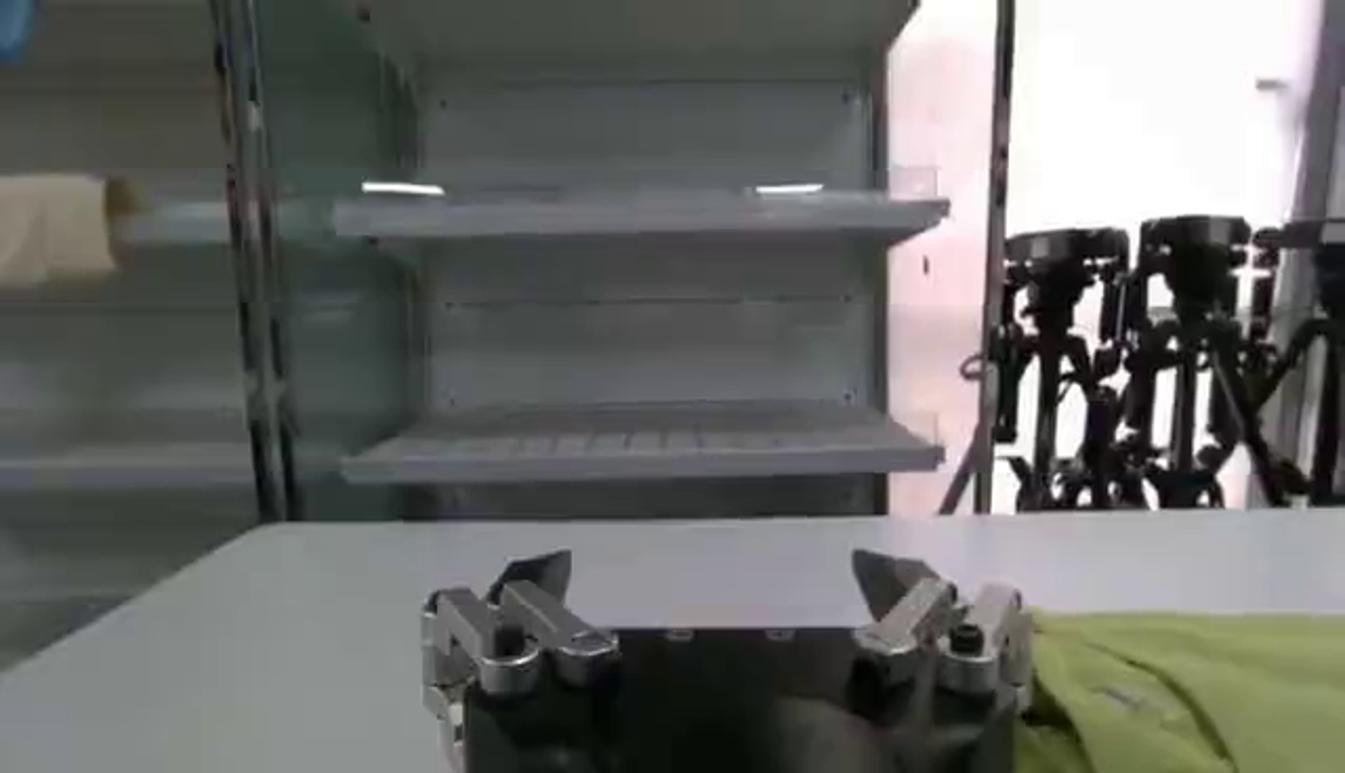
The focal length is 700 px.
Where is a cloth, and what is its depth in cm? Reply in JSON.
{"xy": [57, 209], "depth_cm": 97.7}
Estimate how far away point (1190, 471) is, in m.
1.19
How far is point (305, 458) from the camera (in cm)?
96.1
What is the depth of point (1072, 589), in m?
0.42
